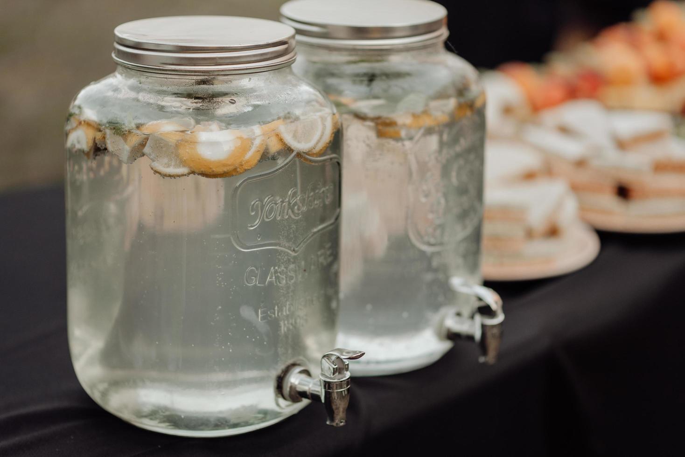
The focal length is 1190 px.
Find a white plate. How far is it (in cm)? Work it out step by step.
Pixel: (551, 266)
Opposite edges: (487, 280), (598, 241)
Span in pixels = sqrt((598 - 487)**2 + (280 - 241)**2) = 118 px
Actual span ~ 11.1 cm
Distance = focal length * actual span / span in pixels = 1190 * 11.1 / 118 = 111.9 cm
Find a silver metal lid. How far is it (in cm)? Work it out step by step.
Pixel: (204, 45)
Opposite edges: (115, 45), (294, 45)
Span in pixels = 294 - 115 = 179 px
Actual span ~ 11.0 cm
Distance = focal length * actual span / span in pixels = 1190 * 11.0 / 179 = 73.1 cm
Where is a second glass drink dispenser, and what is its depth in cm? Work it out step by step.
Pixel: (206, 232)
Opposite edges: (196, 16), (213, 433)
Span in pixels = sqrt((213 - 196)**2 + (433 - 16)**2) = 417 px
Actual span ~ 26.2 cm
Distance = focal length * actual span / span in pixels = 1190 * 26.2 / 417 = 74.8 cm
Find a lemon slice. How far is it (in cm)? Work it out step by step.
Pixel: (213, 151)
Opposite edges: (178, 155), (251, 146)
Span in pixels = sqrt((251 - 178)**2 + (155 - 146)**2) = 74 px
Actual span ~ 4.3 cm
Distance = focal length * actual span / span in pixels = 1190 * 4.3 / 74 = 69.1 cm
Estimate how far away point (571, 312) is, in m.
1.027
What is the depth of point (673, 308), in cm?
111.5
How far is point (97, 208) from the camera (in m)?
0.756
